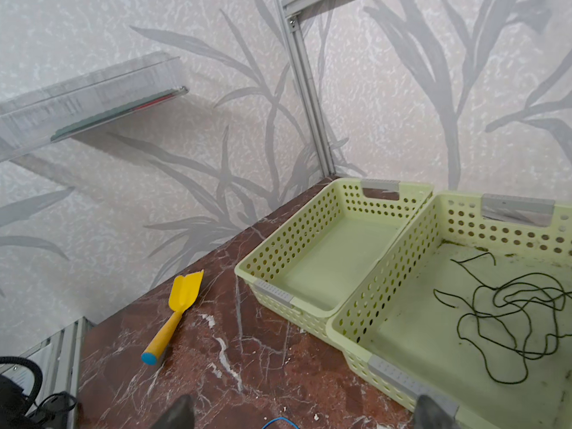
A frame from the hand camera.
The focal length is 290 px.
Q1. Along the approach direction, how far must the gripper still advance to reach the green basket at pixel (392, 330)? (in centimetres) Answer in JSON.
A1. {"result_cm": 23.7}

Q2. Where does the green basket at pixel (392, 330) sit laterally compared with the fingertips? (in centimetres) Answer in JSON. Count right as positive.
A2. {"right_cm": 12.0}

